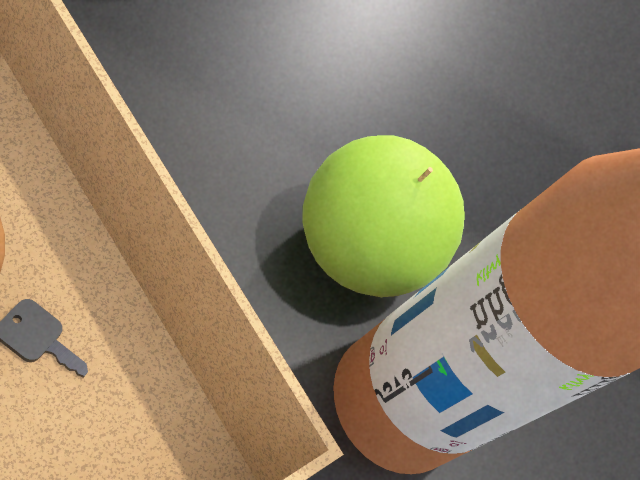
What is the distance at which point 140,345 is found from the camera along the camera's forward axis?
0.446 m

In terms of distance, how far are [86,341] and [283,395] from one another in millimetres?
102

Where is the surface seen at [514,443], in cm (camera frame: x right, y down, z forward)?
(10.5, 10.9, 51.4)

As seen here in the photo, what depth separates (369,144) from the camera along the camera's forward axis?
1.562ft

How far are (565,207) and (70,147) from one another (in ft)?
0.806

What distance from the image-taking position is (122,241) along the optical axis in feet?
1.499

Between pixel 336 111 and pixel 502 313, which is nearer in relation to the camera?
pixel 502 313

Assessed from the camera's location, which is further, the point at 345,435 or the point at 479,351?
the point at 345,435

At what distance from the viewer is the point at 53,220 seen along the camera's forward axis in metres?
0.456

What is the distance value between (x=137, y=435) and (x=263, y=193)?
0.154 meters

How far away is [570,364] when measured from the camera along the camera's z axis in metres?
0.353

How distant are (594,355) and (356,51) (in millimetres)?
308

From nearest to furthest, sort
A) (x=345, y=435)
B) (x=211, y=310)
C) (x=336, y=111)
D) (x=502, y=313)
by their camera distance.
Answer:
(x=502, y=313), (x=211, y=310), (x=345, y=435), (x=336, y=111)

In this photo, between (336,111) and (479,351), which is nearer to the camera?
(479,351)

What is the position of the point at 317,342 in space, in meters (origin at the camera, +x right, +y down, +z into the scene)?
(-0.001, 0.053, 0.491)

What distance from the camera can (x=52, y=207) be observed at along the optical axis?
459 millimetres

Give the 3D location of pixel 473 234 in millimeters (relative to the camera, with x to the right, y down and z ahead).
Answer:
(91, -3, 569)

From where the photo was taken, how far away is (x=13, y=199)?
17.81 inches

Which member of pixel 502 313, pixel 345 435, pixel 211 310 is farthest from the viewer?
pixel 345 435

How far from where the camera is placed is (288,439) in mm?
404

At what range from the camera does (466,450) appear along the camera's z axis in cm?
44.6

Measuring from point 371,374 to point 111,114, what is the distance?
167 millimetres

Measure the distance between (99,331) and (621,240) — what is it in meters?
0.240
